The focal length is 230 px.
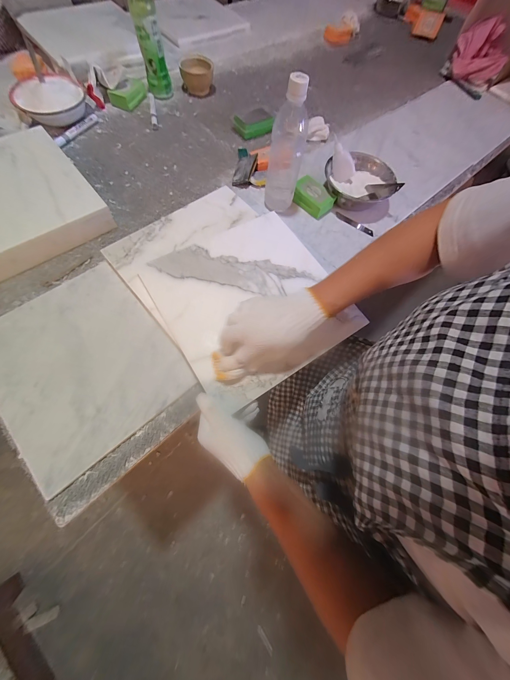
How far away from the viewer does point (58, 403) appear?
1.106ft

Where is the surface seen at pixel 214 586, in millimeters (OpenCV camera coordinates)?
(-151, 912, 833)

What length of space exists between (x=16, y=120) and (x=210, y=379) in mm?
818

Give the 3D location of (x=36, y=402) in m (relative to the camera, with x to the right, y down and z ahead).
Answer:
(-0.327, 0.093, 0.337)

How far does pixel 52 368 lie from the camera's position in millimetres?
358

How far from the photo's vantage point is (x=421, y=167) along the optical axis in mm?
578

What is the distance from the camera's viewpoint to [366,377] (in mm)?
233

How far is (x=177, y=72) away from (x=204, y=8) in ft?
1.370

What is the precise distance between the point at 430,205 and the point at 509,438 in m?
0.694

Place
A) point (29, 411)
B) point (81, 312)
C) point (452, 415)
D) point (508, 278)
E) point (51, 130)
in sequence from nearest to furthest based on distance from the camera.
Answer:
point (452, 415)
point (508, 278)
point (29, 411)
point (81, 312)
point (51, 130)

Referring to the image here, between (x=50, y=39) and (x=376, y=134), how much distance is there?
928 mm

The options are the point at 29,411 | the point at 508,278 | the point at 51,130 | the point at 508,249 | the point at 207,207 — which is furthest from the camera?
the point at 51,130

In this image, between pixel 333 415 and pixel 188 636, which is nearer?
pixel 333 415

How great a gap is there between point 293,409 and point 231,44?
119.2 centimetres

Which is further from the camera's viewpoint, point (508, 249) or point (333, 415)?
point (333, 415)

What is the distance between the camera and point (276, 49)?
2.711 feet

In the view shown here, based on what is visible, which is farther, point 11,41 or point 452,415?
point 11,41

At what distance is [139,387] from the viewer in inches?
14.36

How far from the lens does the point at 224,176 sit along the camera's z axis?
0.558 m

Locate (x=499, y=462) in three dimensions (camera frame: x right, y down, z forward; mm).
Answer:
(130, 65, 120)

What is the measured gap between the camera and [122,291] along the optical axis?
16.16 inches

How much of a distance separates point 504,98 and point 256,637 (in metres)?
2.112

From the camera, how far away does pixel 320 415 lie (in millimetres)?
384
